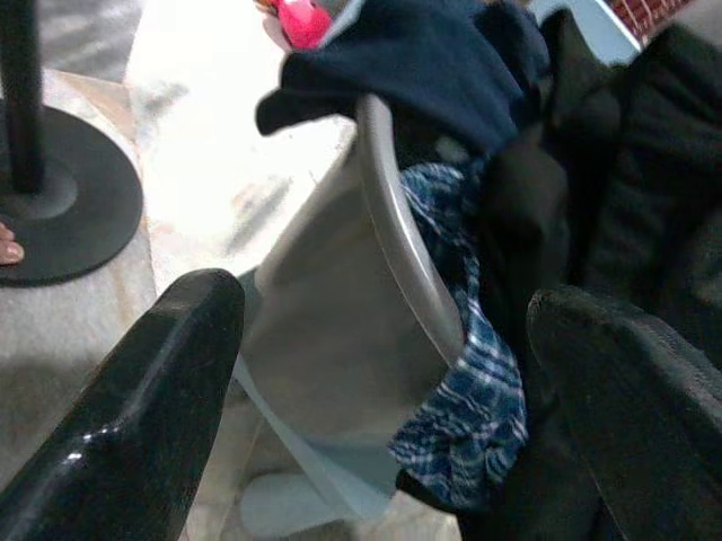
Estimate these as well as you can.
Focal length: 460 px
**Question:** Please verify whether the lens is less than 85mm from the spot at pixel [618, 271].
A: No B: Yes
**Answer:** A

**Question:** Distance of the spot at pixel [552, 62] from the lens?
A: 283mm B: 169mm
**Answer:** A

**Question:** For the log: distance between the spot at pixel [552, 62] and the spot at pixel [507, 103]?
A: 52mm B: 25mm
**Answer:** A

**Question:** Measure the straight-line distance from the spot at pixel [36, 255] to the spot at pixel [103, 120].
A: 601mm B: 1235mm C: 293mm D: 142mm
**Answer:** C

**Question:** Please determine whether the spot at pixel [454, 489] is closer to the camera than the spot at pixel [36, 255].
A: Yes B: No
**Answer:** A

